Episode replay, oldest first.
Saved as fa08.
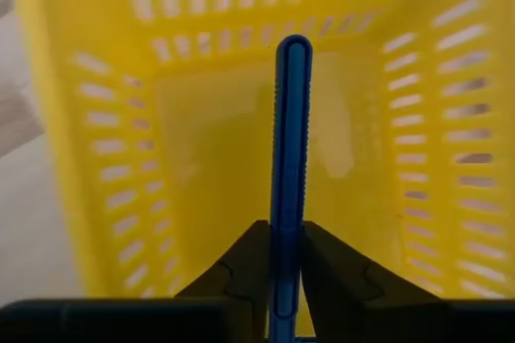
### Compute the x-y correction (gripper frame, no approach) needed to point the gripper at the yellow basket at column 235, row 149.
1.8 cm left, 2.4 cm up

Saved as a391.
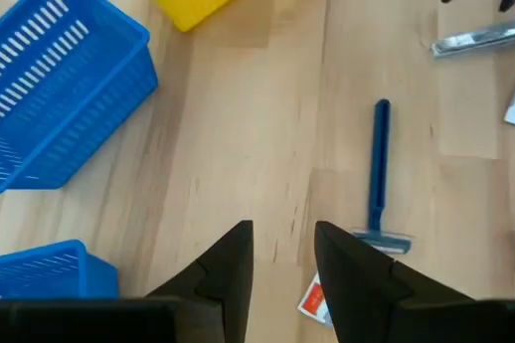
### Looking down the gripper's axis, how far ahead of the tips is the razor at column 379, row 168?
about 12.8 cm

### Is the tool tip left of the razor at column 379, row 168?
yes

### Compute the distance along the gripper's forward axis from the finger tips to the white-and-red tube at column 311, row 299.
about 8.2 cm

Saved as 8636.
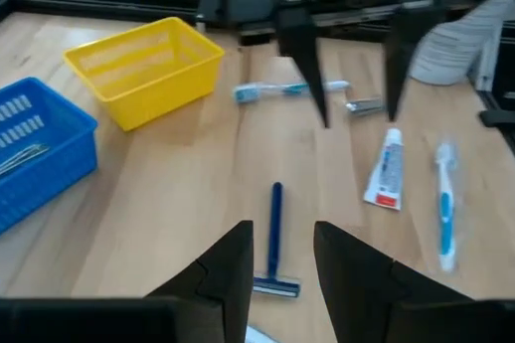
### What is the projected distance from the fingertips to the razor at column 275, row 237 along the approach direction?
about 15.8 cm

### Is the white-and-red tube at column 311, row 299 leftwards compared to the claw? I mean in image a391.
no

